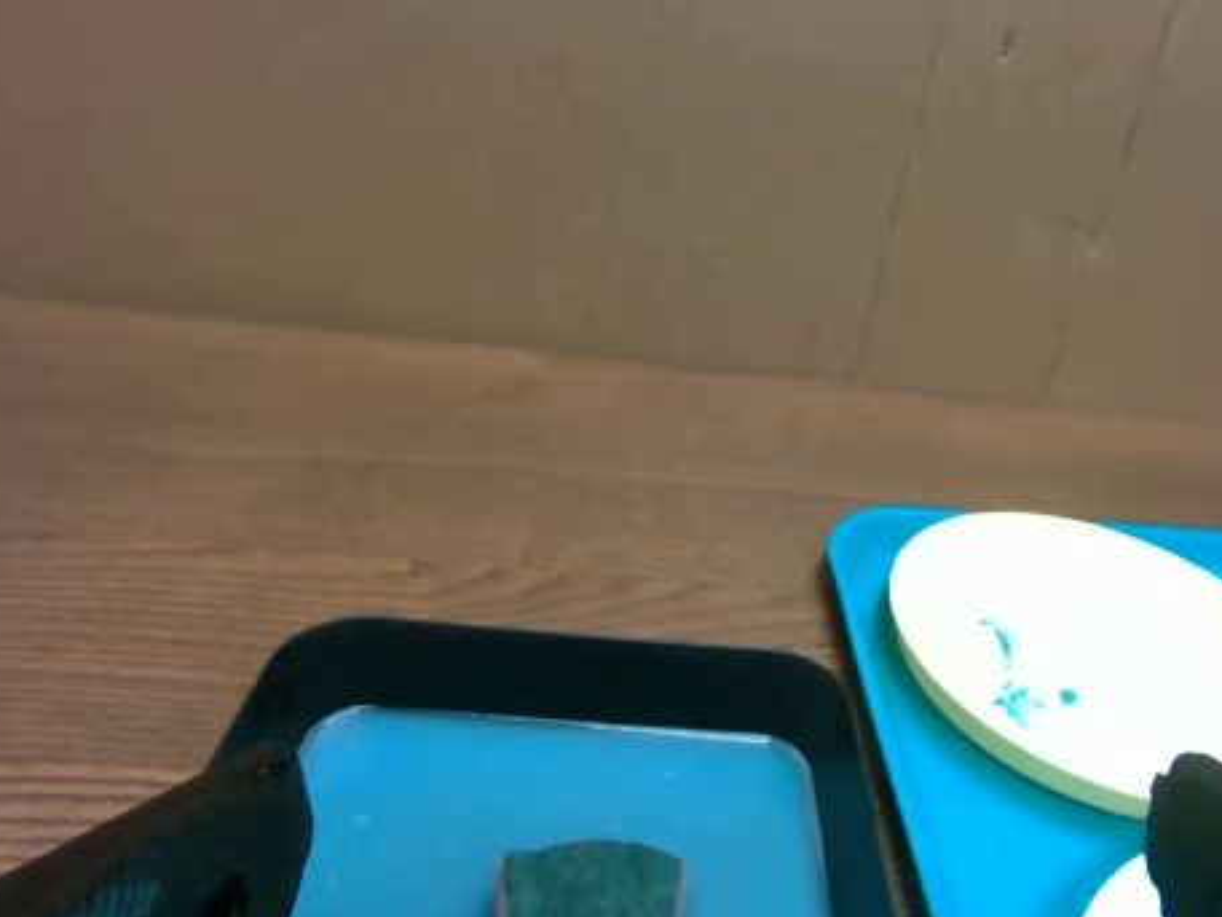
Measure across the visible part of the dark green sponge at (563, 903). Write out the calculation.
Physical size: about 5.0 cm
Endpoints: (497, 903), (684, 903)
Apparent size = 684 - 497 = 187 px
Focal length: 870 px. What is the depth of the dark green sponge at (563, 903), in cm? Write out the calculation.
Depth = focal length * physical size / apparent size = 870 * 5.0 / 187 = 23.3 cm
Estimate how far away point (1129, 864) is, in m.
0.27
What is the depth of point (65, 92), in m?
0.52
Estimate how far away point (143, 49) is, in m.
0.51
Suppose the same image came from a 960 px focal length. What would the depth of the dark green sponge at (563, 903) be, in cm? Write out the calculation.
Depth = focal length * physical size / apparent size = 960 * 5.0 / 187 = 25.7 cm
